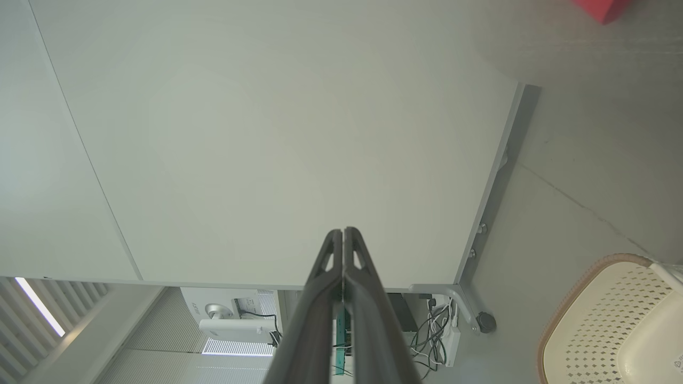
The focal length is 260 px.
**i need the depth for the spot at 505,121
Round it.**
27 inches

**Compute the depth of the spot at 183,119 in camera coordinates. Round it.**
26 inches

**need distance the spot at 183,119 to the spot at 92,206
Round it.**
17 inches

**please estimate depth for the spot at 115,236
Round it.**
32 inches

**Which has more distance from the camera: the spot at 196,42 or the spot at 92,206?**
The spot at 92,206

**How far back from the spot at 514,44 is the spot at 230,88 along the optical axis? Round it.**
15 inches

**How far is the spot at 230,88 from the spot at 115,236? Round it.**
24 inches

